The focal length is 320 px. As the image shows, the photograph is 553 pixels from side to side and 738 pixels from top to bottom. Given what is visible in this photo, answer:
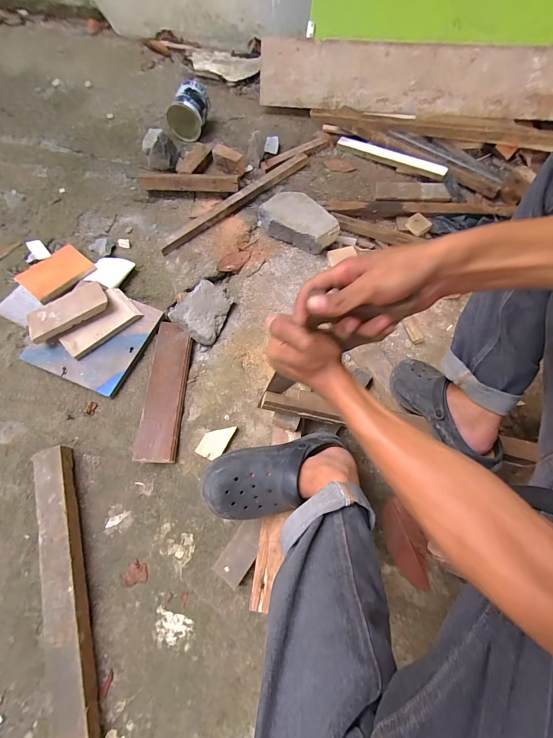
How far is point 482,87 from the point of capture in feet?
3.42

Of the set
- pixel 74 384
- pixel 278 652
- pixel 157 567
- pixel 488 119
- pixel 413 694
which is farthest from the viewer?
pixel 488 119

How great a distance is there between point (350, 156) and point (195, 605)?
128.1 centimetres

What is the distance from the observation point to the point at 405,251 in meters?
0.28

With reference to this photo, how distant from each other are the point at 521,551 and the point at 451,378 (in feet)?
1.15

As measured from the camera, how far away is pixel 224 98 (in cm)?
111.1

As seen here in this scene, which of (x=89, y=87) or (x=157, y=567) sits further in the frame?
(x=89, y=87)

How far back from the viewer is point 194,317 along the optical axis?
29.82 inches

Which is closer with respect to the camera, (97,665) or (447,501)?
(447,501)

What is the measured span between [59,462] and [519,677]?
74.6 cm

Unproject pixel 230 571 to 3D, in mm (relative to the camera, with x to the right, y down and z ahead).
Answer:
(-85, 378, 590)

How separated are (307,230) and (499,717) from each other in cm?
86.1

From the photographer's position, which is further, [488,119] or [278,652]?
[488,119]

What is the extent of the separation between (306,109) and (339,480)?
3.959 feet

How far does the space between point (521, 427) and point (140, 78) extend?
64.93 inches

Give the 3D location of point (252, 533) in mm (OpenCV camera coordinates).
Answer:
(-45, 315, 607)

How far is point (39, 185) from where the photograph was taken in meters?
0.97

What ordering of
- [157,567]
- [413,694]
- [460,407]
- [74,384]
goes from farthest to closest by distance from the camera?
[74,384], [157,567], [460,407], [413,694]

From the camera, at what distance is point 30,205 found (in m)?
0.94

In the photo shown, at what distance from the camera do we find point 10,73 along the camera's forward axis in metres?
1.10

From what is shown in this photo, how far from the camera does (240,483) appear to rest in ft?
1.68

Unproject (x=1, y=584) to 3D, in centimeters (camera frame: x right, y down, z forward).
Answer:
(-52.9, 41.4, 60.8)

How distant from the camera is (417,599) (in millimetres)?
596
